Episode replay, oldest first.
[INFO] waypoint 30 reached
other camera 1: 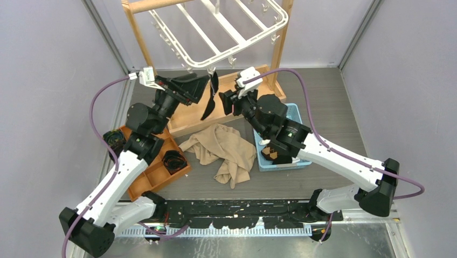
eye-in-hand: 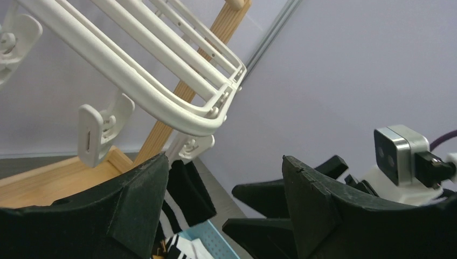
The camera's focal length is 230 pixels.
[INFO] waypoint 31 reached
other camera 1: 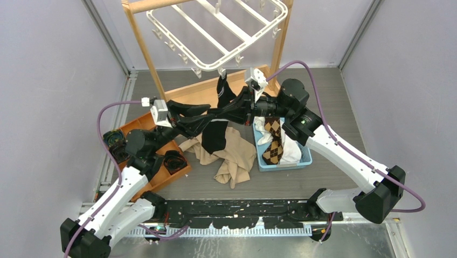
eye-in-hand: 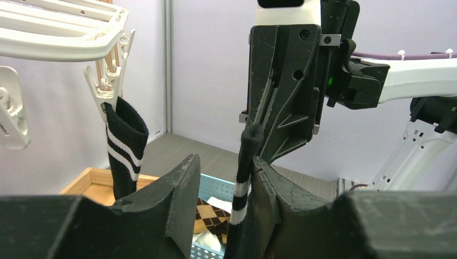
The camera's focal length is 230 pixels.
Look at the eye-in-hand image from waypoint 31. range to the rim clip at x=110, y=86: 208 millimeters
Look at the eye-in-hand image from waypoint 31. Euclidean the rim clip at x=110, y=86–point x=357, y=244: 222 millimeters
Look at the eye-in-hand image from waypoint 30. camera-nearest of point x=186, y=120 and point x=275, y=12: point x=186, y=120
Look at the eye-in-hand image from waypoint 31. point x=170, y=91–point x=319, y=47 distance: 842 millimeters
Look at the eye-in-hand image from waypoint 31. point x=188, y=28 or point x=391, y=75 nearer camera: point x=391, y=75
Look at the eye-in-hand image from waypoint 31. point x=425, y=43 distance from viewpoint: 601 millimeters
